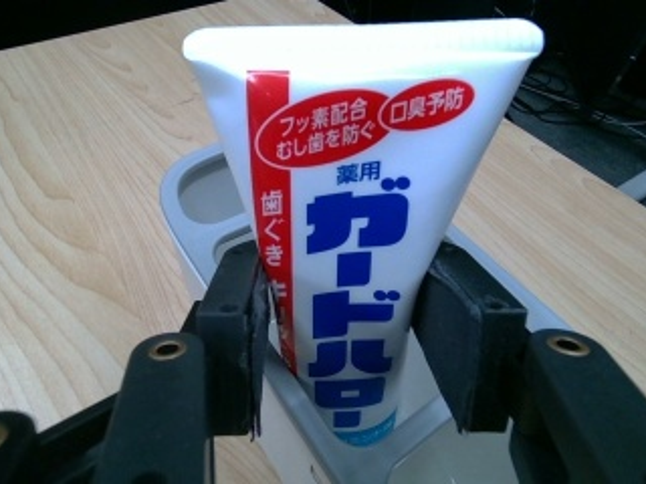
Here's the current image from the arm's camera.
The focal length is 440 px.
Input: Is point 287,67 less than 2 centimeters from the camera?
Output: nope
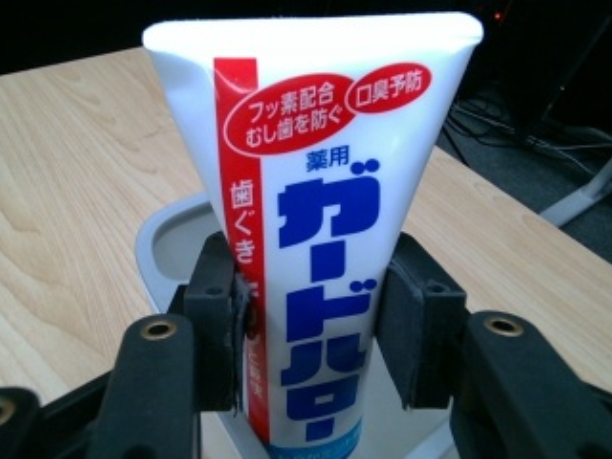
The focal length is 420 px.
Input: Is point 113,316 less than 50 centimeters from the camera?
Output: yep
